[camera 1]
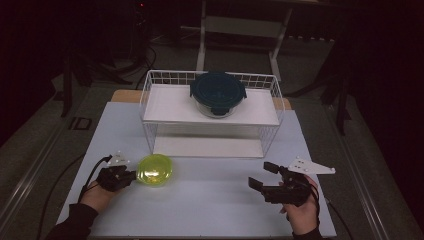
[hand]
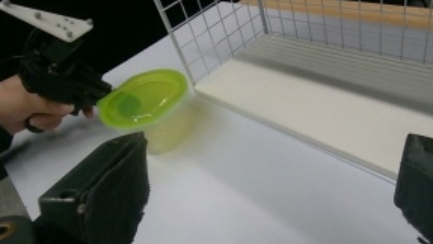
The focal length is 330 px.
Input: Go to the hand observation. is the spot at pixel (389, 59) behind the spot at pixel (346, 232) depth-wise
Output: Yep
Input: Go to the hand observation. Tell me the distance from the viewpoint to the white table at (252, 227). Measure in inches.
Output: 11.0 inches
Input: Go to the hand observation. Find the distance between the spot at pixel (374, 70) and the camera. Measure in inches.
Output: 14.4 inches
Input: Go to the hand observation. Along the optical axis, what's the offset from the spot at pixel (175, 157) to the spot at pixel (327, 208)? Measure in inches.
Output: -4.3 inches
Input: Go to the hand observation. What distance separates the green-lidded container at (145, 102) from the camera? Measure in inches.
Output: 16.5 inches
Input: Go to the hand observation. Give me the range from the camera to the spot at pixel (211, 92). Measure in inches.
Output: 17.1 inches
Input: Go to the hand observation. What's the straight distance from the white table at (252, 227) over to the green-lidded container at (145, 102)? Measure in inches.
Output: 8.6 inches
